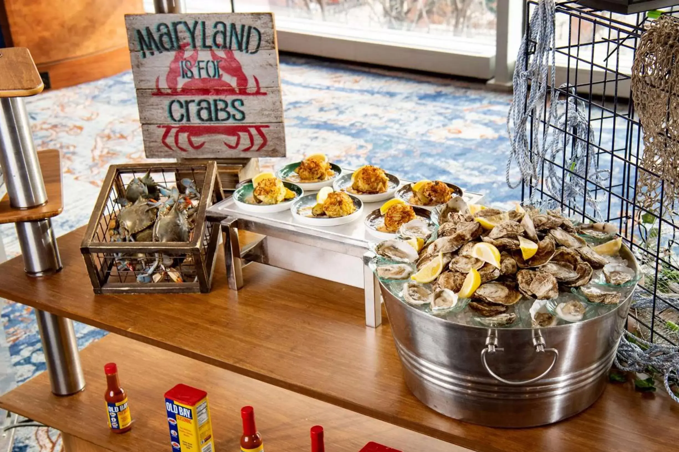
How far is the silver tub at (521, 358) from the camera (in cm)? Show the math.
Endpoints: (380, 290), (631, 298)
Actual size ≈ 36.8 cm
Size in the image = √((631 − 380)² + (298 − 290)²) = 251 px
Focal length ≈ 850 px
Distance = focal length × actual size ÷ size in the image = 850 × 36.8 ÷ 251 = 124.6 cm
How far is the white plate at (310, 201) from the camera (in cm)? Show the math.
Endpoints: (291, 213), (363, 206)
Actual size ≈ 13.9 cm
Size in the image = √((363 − 291)² + (213 − 206)²) = 72 px
Distance = focal length × actual size ÷ size in the image = 850 × 13.9 ÷ 72 = 164.1 cm
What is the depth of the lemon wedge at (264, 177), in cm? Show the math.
Endpoints: (252, 183), (273, 173)
Actual size ≈ 4.7 cm
Size in the image = √((273 − 252)² + (183 − 173)²) = 23 px
Distance = focal length × actual size ÷ size in the image = 850 × 4.7 ÷ 23 = 173.7 cm
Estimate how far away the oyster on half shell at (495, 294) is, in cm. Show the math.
Endpoints: (477, 288), (520, 298)
Actual size ≈ 6.4 cm
Size in the image = √((520 − 477)² + (298 − 288)²) = 44 px
Distance = focal length × actual size ÷ size in the image = 850 × 6.4 ÷ 44 = 123.6 cm
